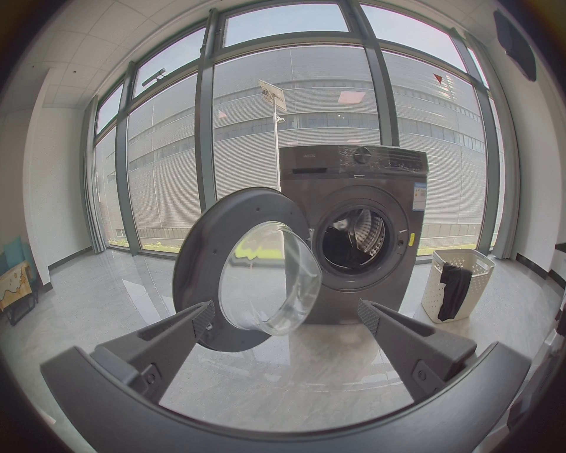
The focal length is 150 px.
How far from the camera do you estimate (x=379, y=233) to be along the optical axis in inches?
22.76

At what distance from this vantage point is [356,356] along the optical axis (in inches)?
19.73

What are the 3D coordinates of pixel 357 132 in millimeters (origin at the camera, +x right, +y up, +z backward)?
(591, 736, -1019)

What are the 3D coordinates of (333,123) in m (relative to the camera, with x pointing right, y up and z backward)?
(0.405, 0.806, -1.036)

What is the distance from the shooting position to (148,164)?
134.3 centimetres

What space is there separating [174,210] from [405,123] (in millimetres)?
2308

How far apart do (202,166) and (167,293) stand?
1071mm

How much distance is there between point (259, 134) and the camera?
1.150 m

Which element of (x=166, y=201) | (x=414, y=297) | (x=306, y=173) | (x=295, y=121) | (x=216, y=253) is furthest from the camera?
(x=166, y=201)

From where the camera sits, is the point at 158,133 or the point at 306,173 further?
the point at 158,133

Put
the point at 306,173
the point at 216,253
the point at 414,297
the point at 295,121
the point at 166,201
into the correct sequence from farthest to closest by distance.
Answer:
1. the point at 166,201
2. the point at 295,121
3. the point at 414,297
4. the point at 306,173
5. the point at 216,253

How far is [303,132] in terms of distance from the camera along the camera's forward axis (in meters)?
1.093

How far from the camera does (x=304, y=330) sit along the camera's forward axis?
2.254ft

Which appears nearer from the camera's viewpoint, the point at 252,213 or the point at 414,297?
the point at 252,213

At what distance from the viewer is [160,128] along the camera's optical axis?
121.5 cm

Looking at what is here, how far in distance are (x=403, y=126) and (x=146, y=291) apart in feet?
8.265

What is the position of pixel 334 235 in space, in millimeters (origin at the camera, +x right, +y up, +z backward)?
(223, -41, -633)

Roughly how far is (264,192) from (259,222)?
70 mm

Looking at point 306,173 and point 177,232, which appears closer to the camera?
point 306,173

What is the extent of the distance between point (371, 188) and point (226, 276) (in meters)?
0.539

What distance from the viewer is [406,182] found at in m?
0.463

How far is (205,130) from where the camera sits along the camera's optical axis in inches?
42.14

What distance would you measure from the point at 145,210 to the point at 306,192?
6.626ft
